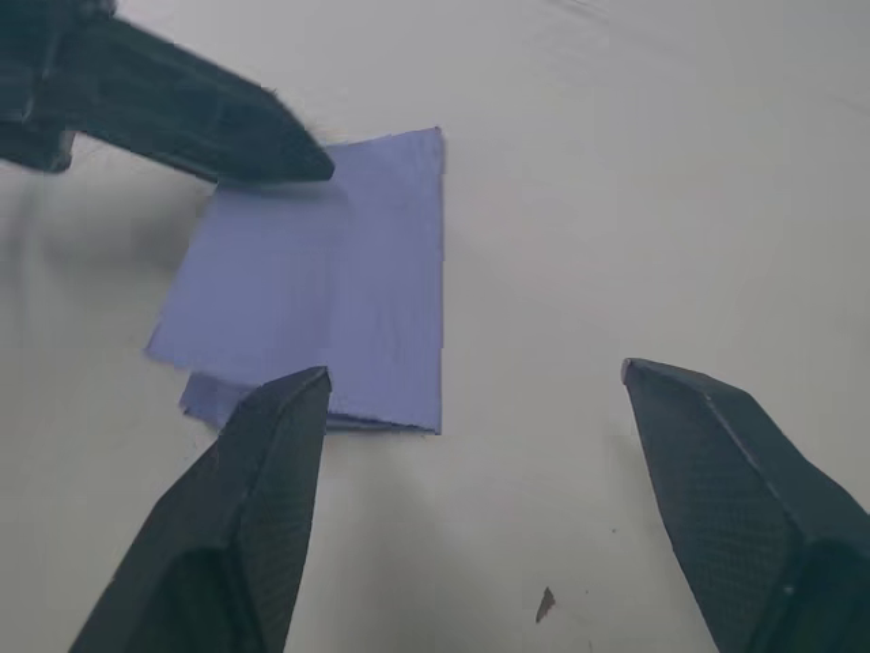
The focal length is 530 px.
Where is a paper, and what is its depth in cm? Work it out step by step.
Location: (306, 275)
Edge pixels: (178, 275), (440, 280)
Size in pixels = sqrt((440 - 178)^2 + (280 - 275)^2) = 262 px
Actual size: about 8.2 cm
Distance = focal length * actual size / size in pixels = 530 * 8.2 / 262 = 16.6 cm
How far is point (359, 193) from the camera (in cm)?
19.1
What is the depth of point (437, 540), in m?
0.129
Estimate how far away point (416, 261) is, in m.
0.177
